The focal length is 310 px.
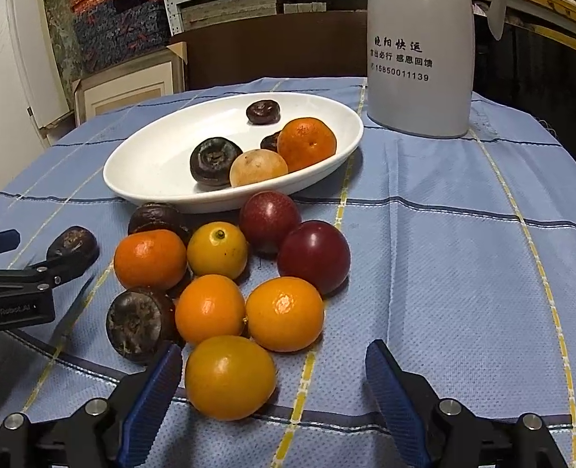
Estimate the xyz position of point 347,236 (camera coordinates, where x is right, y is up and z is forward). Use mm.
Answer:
(41, -1, 209)

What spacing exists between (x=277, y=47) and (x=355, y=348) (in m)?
1.136

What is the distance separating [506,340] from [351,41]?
43.34 inches

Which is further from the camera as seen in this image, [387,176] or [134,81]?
[134,81]

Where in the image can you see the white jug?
(421,30)

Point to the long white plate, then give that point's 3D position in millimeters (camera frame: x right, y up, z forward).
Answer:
(152,163), at (-148, 81, 315)

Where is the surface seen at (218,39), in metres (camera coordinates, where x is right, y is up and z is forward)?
(-0.254, 0.756, 1.006)

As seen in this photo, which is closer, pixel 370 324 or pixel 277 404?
pixel 277 404

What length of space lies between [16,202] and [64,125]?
1.209 meters

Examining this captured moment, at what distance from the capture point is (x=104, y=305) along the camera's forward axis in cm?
17.8

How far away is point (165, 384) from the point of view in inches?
3.61

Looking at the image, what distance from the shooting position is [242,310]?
142mm

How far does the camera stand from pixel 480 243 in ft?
0.629

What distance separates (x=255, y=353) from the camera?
0.115 m

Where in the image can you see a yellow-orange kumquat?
(229,377)

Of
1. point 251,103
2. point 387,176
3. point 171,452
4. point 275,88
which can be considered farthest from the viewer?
point 275,88

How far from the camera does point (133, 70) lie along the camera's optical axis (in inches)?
42.60

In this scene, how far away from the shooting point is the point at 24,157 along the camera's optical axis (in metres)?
1.003

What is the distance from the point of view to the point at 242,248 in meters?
0.174

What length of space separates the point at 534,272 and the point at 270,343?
0.604ft
